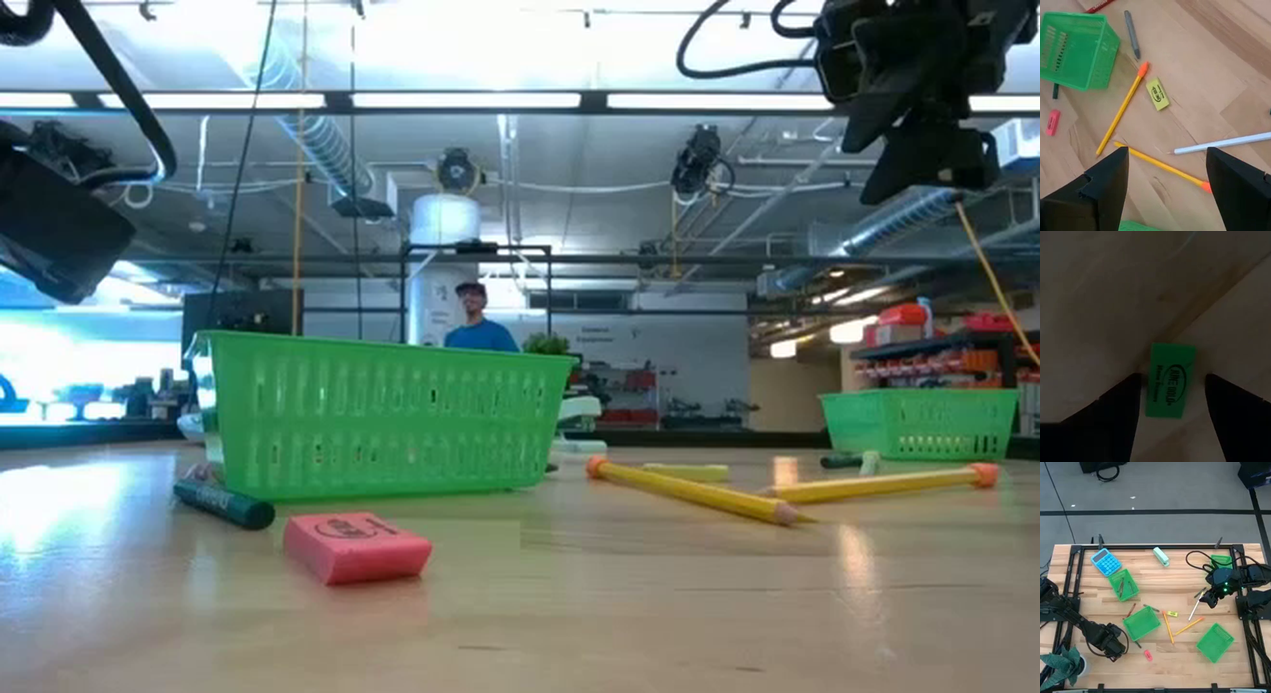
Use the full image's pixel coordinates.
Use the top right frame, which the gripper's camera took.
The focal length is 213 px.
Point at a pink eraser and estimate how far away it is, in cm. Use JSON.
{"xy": [1052, 122], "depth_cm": 40.8}
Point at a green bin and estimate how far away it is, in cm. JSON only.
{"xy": [1073, 50], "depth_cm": 40.3}
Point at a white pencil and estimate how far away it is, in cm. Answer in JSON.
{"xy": [1249, 138], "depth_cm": 24.7}
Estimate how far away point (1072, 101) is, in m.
0.397
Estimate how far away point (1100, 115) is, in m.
0.362
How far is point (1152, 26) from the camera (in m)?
0.327
